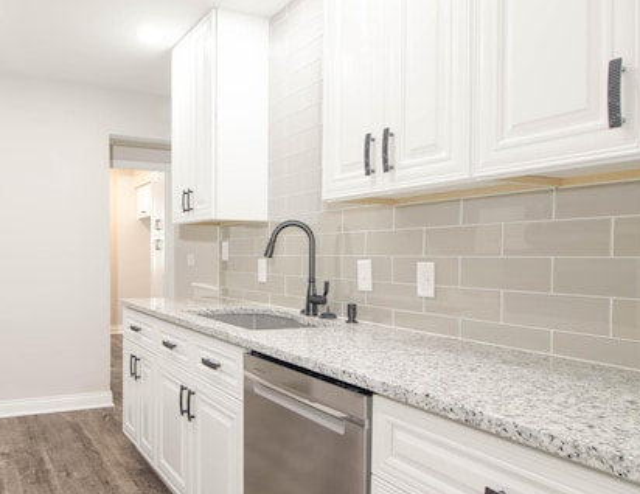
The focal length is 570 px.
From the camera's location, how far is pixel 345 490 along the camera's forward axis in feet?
4.40

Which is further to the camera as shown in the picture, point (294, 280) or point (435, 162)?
point (294, 280)

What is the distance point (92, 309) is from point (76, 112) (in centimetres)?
150

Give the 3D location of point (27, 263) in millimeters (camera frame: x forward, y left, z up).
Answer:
(4062, 2166, -120)

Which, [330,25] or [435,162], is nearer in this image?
[435,162]

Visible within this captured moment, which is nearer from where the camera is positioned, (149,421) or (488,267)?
(488,267)

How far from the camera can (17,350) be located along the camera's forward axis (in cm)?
401

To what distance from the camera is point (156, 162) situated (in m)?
5.37

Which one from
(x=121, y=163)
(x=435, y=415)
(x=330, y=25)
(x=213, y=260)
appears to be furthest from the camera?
(x=121, y=163)

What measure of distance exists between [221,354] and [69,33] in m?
2.37

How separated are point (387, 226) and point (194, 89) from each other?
1612 millimetres

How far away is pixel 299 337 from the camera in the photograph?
1877 mm

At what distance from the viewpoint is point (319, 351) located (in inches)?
62.9

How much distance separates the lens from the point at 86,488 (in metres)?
2.71

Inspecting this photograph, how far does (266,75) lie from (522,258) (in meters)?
1.94

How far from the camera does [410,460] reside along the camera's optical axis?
3.85 feet

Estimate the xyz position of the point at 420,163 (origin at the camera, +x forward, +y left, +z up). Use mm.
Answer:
(1683, -283, 235)

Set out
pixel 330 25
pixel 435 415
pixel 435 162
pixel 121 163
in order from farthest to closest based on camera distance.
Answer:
pixel 121 163
pixel 330 25
pixel 435 162
pixel 435 415

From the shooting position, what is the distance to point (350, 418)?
132cm

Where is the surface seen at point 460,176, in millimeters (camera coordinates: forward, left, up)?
(1549, -365, 182)

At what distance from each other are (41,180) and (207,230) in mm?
1390

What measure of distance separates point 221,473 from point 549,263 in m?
1.30

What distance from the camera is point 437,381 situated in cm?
124
